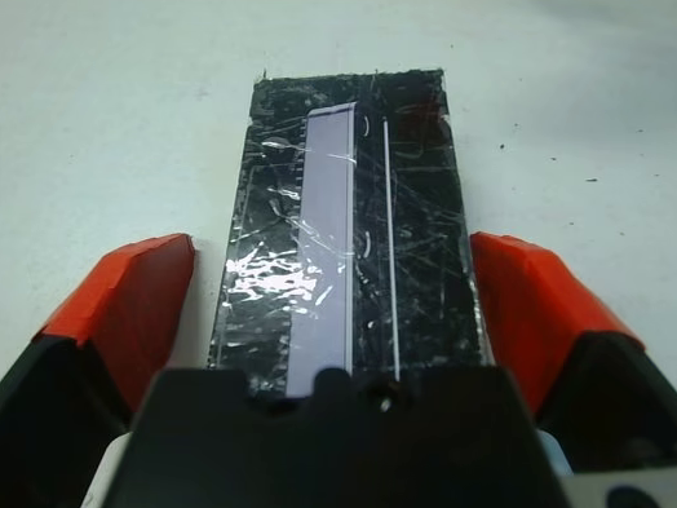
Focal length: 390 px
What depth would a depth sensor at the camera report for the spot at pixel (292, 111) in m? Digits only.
0.136

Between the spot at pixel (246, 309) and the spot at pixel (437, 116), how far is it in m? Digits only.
0.086

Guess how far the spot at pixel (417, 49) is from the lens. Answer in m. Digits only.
0.201

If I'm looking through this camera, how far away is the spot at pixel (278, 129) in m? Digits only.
0.132

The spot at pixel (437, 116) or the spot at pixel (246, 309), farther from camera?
spot at pixel (437, 116)

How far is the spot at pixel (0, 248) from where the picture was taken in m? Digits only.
0.142

